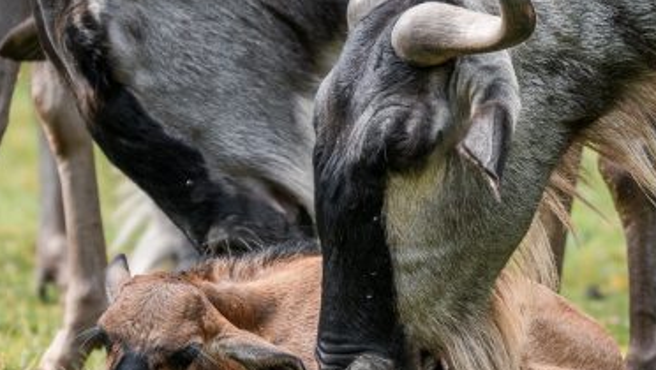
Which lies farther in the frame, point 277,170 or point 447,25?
point 277,170

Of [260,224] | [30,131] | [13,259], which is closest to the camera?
[260,224]

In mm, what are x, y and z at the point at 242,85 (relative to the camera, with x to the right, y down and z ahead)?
(-336, -392, 16162)

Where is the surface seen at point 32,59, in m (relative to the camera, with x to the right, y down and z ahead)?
(-1.24, -0.53, 17.29)

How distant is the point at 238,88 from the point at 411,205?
3526 mm

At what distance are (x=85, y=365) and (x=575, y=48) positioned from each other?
4715 millimetres

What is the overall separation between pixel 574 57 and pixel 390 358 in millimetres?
1206

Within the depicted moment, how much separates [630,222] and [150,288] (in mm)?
4250

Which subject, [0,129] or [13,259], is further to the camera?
[13,259]

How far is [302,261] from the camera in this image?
1451cm

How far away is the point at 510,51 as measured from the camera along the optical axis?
1293cm

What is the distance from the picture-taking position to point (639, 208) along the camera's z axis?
16826 mm

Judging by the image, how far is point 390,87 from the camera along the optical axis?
500 inches

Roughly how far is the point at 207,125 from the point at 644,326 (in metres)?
2.05

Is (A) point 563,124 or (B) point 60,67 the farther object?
(B) point 60,67

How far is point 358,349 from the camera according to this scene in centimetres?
1270

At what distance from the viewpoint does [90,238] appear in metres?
18.3

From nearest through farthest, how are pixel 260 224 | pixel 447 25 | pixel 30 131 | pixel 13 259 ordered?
pixel 447 25 → pixel 260 224 → pixel 13 259 → pixel 30 131

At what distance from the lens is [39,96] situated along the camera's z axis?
18.4 meters

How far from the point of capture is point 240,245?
1567cm

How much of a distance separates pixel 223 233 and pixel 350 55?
9.08 ft

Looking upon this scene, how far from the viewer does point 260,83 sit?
16239mm

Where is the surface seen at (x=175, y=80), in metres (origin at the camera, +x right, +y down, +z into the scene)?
(-0.59, -0.41, 15.95)
